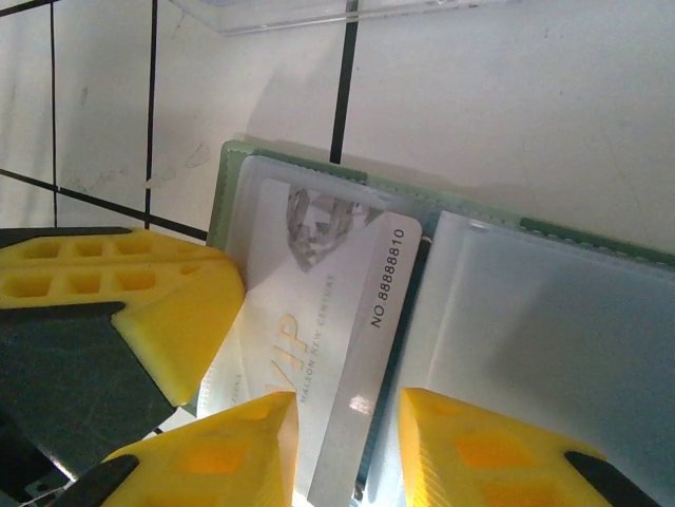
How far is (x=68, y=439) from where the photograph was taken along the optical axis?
10.3 centimetres

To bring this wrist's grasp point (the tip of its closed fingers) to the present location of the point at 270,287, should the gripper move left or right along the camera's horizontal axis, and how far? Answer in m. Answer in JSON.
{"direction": "left", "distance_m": 0.022}

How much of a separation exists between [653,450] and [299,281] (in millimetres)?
87

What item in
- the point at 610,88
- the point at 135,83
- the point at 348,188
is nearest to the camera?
the point at 610,88

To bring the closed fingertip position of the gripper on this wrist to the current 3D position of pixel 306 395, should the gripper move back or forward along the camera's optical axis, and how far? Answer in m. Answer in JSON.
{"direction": "forward", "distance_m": 0.026}

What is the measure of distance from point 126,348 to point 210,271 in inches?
1.16

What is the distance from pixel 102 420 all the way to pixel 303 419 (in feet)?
0.171

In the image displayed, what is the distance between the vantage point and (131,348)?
99 mm

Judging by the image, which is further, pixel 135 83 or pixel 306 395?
pixel 135 83

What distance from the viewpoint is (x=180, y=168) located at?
0.166 metres

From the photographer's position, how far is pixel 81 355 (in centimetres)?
9.5

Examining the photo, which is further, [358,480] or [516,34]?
[358,480]

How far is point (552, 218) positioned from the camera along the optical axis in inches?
3.53

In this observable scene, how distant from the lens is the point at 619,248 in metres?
0.082

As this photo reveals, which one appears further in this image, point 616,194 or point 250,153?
point 250,153

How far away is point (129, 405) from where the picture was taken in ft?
0.347

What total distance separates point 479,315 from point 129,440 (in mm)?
96

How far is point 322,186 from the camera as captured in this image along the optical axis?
11.5cm

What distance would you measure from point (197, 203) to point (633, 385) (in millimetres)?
146

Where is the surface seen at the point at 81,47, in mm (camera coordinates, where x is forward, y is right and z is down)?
(206, -127, -105)

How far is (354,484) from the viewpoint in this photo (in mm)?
111

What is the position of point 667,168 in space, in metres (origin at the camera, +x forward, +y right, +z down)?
(0.077, 0.062, -0.017)

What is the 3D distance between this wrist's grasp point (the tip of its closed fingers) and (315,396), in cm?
2.6

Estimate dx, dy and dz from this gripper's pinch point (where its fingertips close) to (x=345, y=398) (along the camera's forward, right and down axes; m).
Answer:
(0.018, 0.000, 0.003)

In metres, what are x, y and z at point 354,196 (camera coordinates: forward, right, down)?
(0.109, 0.005, -0.016)

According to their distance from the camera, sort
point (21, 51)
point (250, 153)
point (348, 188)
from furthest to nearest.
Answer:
point (21, 51)
point (250, 153)
point (348, 188)

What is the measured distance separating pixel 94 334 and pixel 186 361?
0.025m
